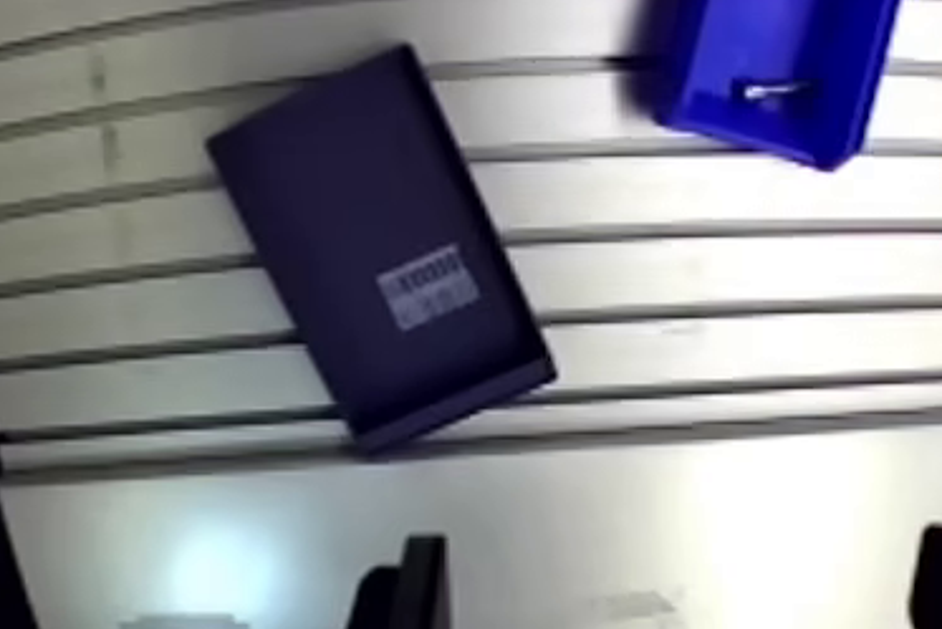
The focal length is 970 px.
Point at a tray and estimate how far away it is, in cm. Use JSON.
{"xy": [337, 188], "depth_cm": 53.4}
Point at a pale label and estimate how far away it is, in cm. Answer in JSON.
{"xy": [428, 289], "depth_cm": 55.9}
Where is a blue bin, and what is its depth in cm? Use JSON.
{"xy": [837, 18], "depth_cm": 49.6}
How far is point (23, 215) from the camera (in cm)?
53.8
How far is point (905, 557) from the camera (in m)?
0.636
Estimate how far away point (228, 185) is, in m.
0.511
